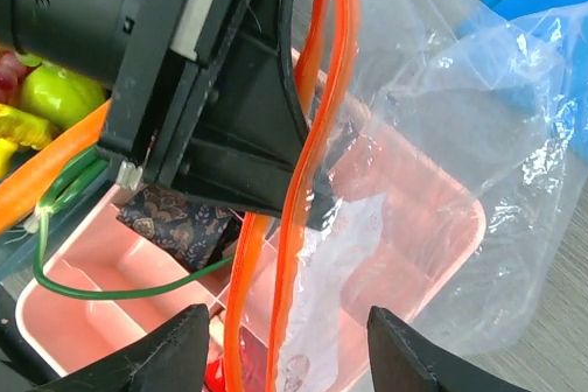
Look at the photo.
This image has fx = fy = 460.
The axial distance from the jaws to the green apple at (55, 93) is 26 cm.
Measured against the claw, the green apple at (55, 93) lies left.
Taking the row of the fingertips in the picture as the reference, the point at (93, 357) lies below it.
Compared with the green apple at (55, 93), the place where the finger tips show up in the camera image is lower.
